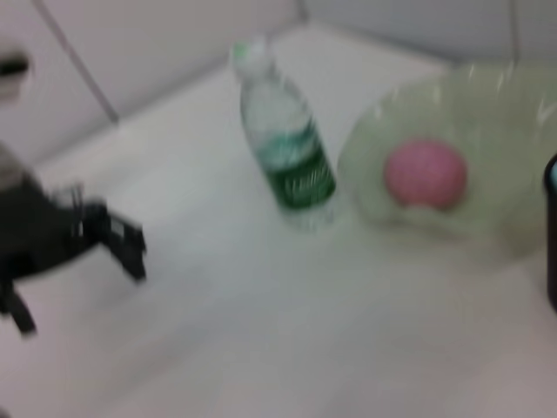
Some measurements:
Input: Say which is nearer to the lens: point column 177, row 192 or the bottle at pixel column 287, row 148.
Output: The bottle at pixel column 287, row 148
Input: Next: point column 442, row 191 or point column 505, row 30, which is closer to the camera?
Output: Point column 442, row 191
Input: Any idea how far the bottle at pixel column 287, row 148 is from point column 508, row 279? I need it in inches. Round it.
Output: 7 inches
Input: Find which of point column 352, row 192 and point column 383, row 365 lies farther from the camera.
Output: Point column 352, row 192
